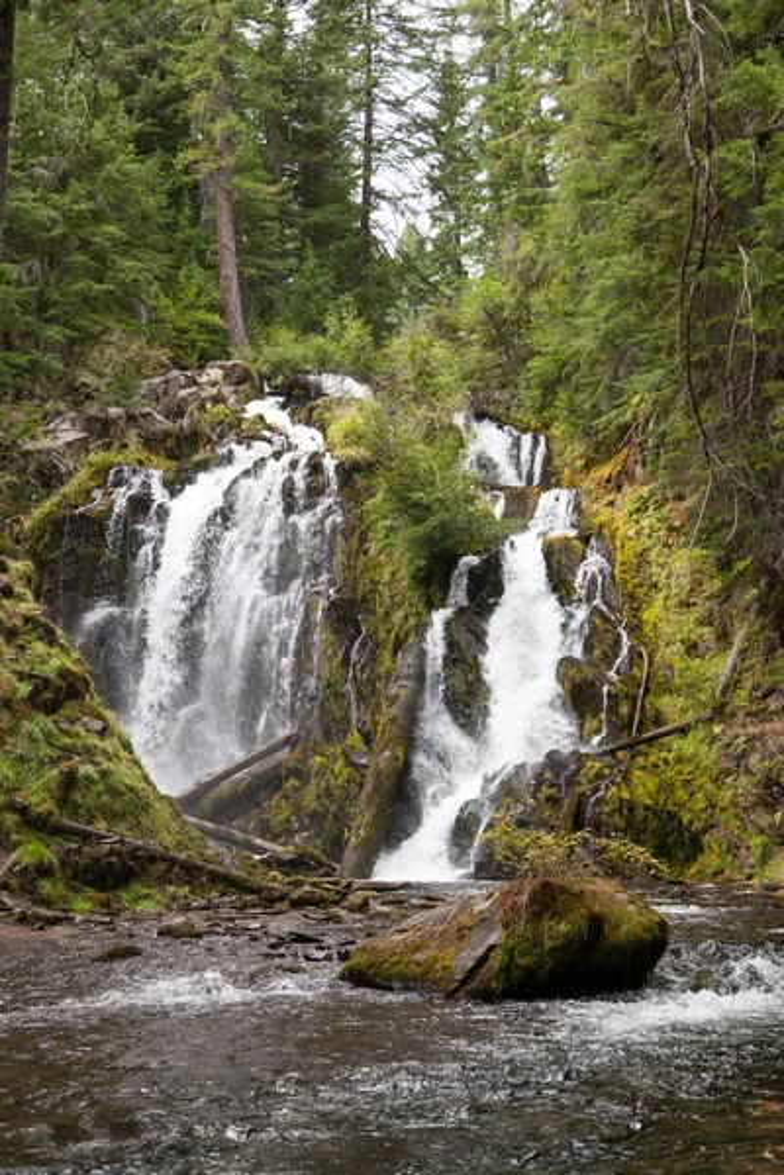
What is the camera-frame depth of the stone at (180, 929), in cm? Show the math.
Opposite edges: (157, 929), (202, 929)
Actual size parallel to the image plane: about 37.7 cm
Apparent size = 202 - 157 = 45 px
Focal length: about 1050 px
Distance from the camera = focal length * actual size / apparent size = 1050 * 37.7 / 45 = 879.7 cm
